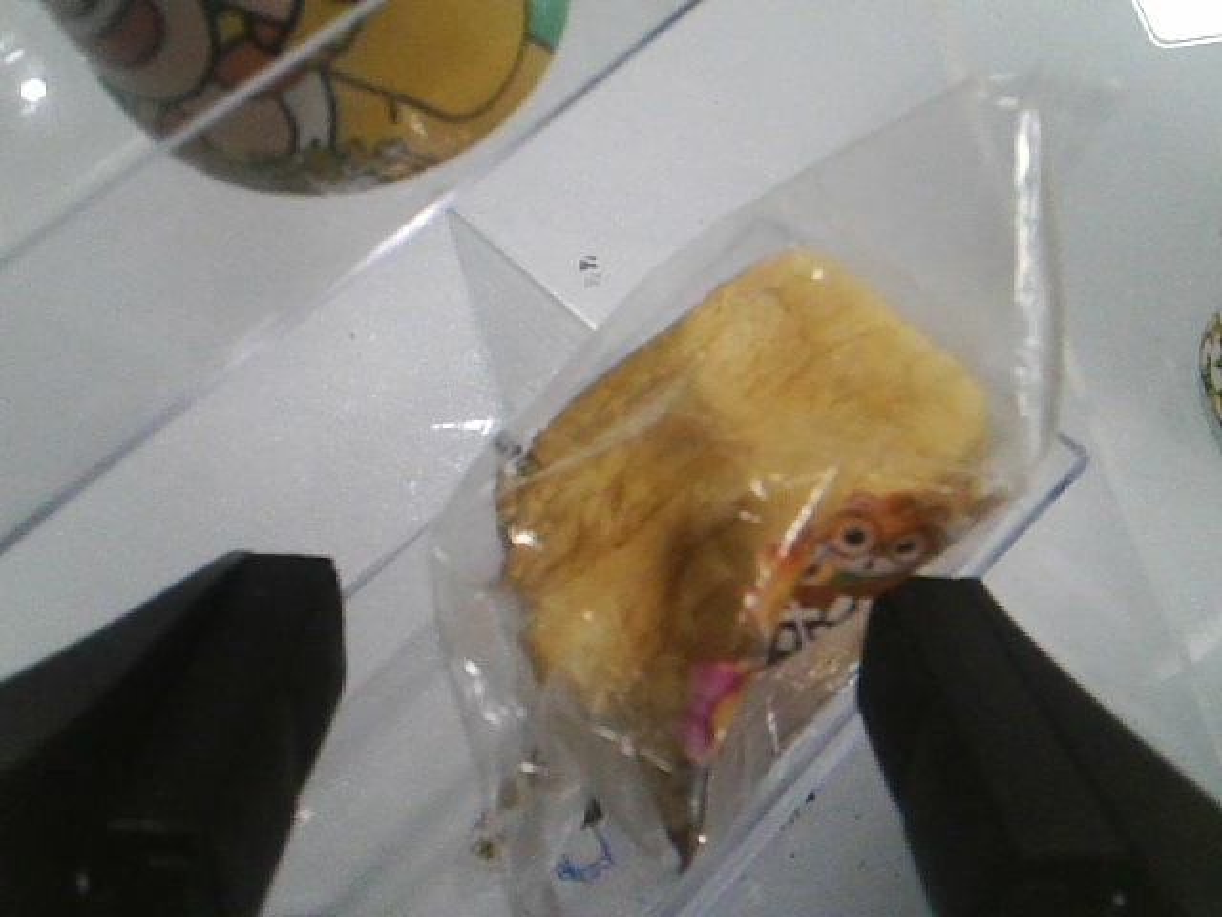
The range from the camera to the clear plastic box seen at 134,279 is 14.5 in.
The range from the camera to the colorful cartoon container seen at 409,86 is 4.3 in.
